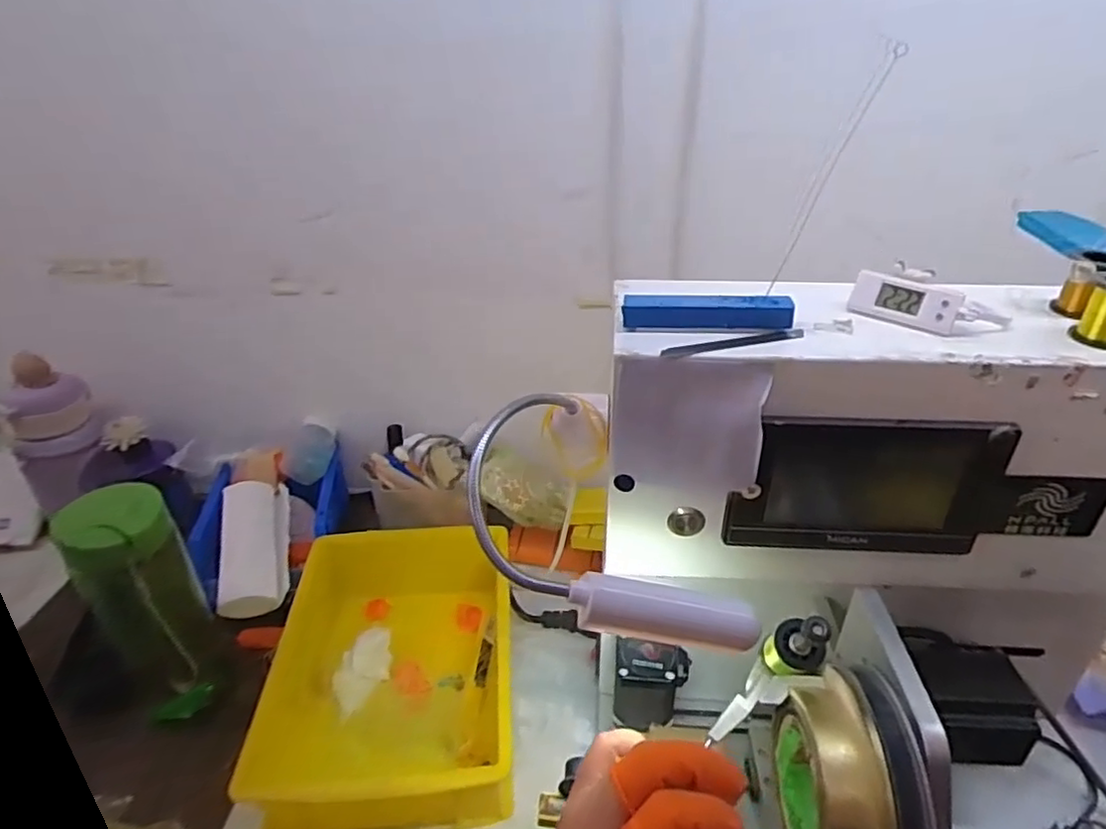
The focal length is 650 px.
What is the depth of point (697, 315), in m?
0.330
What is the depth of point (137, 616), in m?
0.475
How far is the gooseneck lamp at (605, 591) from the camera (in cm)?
29.7
